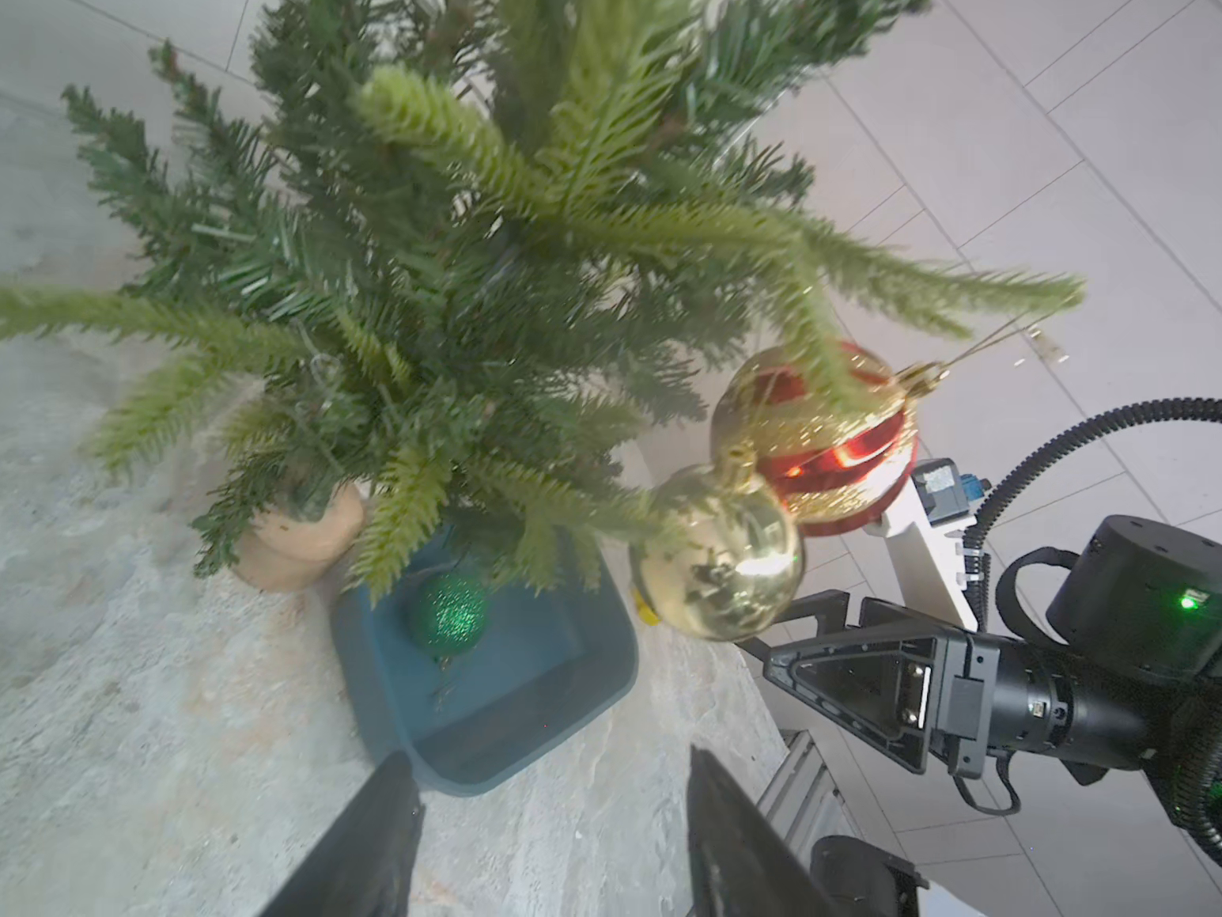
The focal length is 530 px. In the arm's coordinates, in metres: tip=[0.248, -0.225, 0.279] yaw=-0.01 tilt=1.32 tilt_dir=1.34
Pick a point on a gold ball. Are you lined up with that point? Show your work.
Gold ball: pixel (720, 572)
Spot straight below the gripper: (173, 910)
Offset right in the image ≈ 0.060 m
Offset up in the image ≈ 0.060 m
Image right, in the arm's axes = (cos(yaw), sin(yaw)) = (cos(-0.01), sin(-0.01)) = (1.000, -0.010)
Image up, in the arm's axes = (-sin(yaw), cos(yaw)) = (0.010, 1.000)
Move = offset right × image right + offset up × image up = 0.060 × (1.000, -0.010) + 0.060 × (0.010, 1.000) = (0.061, 0.059) m
New position = tip + move = (0.248, -0.225) + (0.061, 0.059) = (0.309, -0.166) m
Distance to move = √(0.061² + 0.059²) = 0.085 m
Lined up (within 0.02 m)? 0.085 ≥ 0.02, so no
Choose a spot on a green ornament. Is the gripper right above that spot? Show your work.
Green ornament: pixel (446, 618)
Spot straight below the gripper: (173, 910)
Offset right in the image ≈ 0.091 m
Offset up in the image ≈ 0.152 m
Image right, in the arm's axes = (cos(yaw), sin(yaw)) = (cos(-0.01), sin(-0.01)) = (1.000, -0.010)
Image up, in the arm's axes = (-sin(yaw), cos(yaw)) = (0.010, 1.000)
Move = offset right × image right + offset up × image up = 0.091 × (1.000, -0.010) + 0.152 × (0.010, 1.000) = (0.093, 0.151) m
New position = tip + move = (0.248, -0.225) + (0.093, 0.151) = (0.341, -0.074) m
Distance to move = √(0.093² + 0.151²) = 0.177 m
Lined up (within 0.02 m)? 0.177 ≥ 0.02, so no
